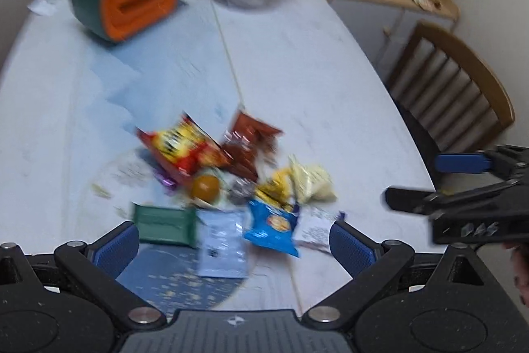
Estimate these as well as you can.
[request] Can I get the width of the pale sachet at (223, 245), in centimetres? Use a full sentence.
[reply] Side to side, the width of the pale sachet at (223, 245) is about 6 cm.
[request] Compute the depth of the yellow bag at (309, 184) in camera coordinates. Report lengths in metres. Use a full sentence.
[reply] In this image, the depth of the yellow bag at (309, 184) is roughly 0.40 m.
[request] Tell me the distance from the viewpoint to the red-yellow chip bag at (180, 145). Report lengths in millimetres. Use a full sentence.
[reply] Looking through the camera, the red-yellow chip bag at (180, 145) is about 382 mm away.
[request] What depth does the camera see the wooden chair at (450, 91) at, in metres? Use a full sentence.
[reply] From the lens, the wooden chair at (450, 91) is about 0.86 m away.
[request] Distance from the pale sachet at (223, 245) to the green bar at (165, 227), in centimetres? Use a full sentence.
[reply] In the real scene, the green bar at (165, 227) and the pale sachet at (223, 245) are separated by 8 cm, point to point.
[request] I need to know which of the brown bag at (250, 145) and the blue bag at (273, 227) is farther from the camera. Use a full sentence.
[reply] For the brown bag at (250, 145) versus the blue bag at (273, 227), the deeper object is the brown bag.
